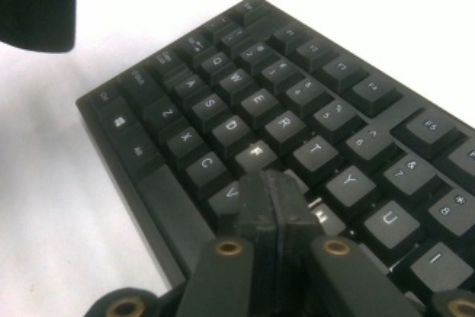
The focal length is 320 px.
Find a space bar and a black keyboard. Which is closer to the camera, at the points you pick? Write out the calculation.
Space bar: pixel (186, 231), depth ≈ 11.8 cm
Black keyboard: pixel (253, 98), depth ≈ 14.1 cm
Compare the depths: 11.8 < 14.1
Closer: space bar
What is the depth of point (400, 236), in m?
0.10
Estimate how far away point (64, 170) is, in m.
0.17
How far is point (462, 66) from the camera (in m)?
0.16
